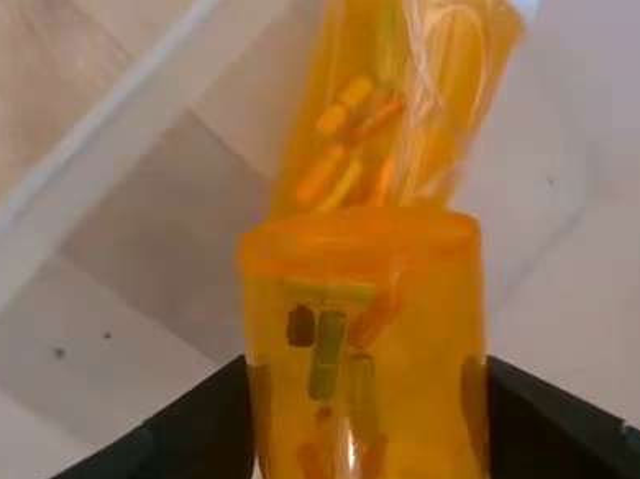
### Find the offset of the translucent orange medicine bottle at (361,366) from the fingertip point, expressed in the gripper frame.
0.4 centimetres left, 1.3 centimetres up and 1.7 centimetres back.

